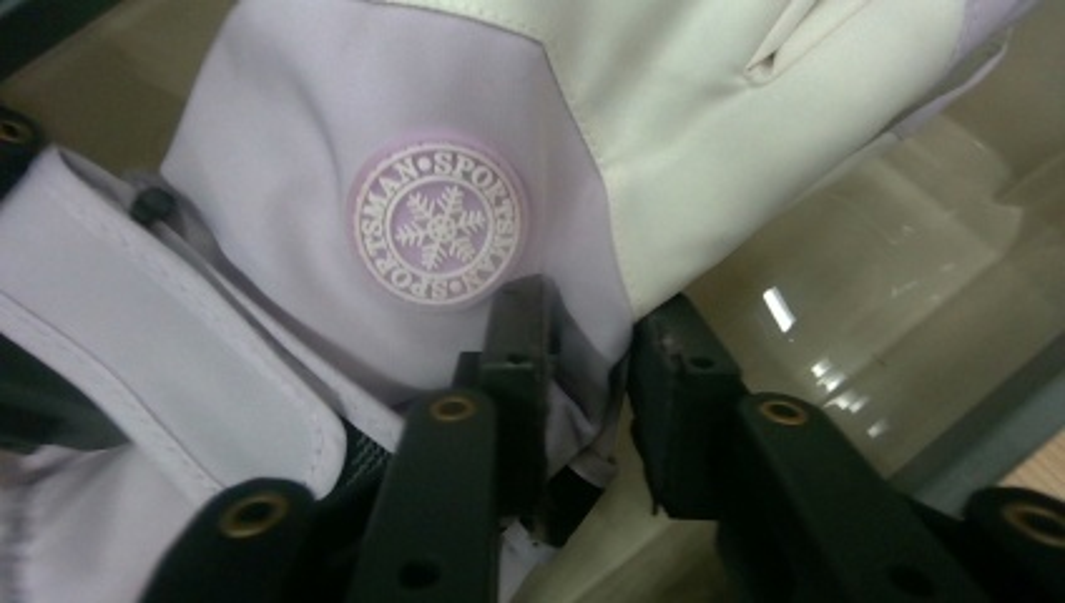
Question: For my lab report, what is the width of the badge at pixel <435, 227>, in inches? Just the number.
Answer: 1.0

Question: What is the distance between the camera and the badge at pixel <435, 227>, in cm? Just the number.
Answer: 8.7

